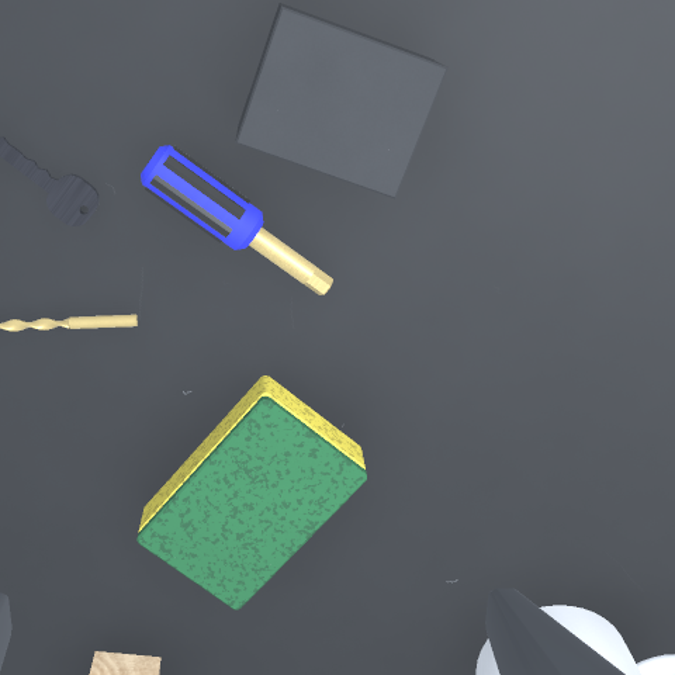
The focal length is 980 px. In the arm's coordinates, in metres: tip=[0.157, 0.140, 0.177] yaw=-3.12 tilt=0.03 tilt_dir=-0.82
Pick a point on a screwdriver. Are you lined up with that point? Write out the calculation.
Screwdriver: at (222, 213)
Where the gripper would land: (258, 222)
Gap right in the picture ≈ -0.015 m
Gap up in the picture ≈ 0.004 m
Picture right, in the arm's axes = (cos(yaw), sin(yaw)) = (cos(-3.12), sin(-3.12)) = (-1.000, -0.022)
Picture up, in the arm's axes = (-sin(yaw), cos(yaw)) = (0.022, -1.000)
Move = gap right × picture right + gap up × picture up = -0.015 × (-1.000, -0.022) + 0.004 × (0.022, -1.000) = (0.015, -0.004) m
New position = tip + move = (0.157, 0.140) + (0.015, -0.004) = (0.172, 0.136) m
Length of the move = √(0.015² + (-0.004)²) = 0.016 m
Lined up (within 0.02 m)? 0.016 < 0.02, so yes
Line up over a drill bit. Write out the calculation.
Drill bit: at (68, 322)
Where the gripper would land: (258, 222)
Gap right in the picture ≈ -0.087 m
Gap up in the picture ≈ -0.050 m
Picture right, in the arm's axes = (cos(yaw), sin(yaw)) = (cos(-3.12), sin(-3.12)) = (-1.000, -0.022)
Picture up, in the arm's axes = (-sin(yaw), cos(yaw)) = (0.022, -1.000)
Move = gap right × picture right + gap up × picture up = -0.087 × (-1.000, -0.022) + (-0.050) × (0.022, -1.000) = (0.086, 0.052) m
New position = tip + move = (0.157, 0.140) + (0.086, 0.052) = (0.243, 0.192) m
Length of the move = √(0.086² + 0.052²) = 0.100 m
Lined up to begin with (within 0.02 m)? 0.100 ≥ 0.02, so no
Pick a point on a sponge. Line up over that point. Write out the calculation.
Sponge: at (252, 494)
Where the gripper would land: (258, 222)
Gap right in the picture ≈ -0.004 m
Gap up in the picture ≈ -0.124 m
Picture right, in the arm's axes = (cos(yaw), sin(yaw)) = (cos(-3.12), sin(-3.12)) = (-1.000, -0.022)
Picture up, in the arm's axes = (-sin(yaw), cos(yaw)) = (0.022, -1.000)
Move = gap right × picture right + gap up × picture up = -0.004 × (-1.000, -0.022) + (-0.124) × (0.022, -1.000) = (0.001, 0.124) m
New position = tip + move = (0.157, 0.140) + (0.001, 0.124) = (0.158, 0.264) m
Length of the move = √(0.001² + 0.124²) = 0.124 m
Lined up to begin with (within 0.02 m)? 0.124 ≥ 0.02, so no
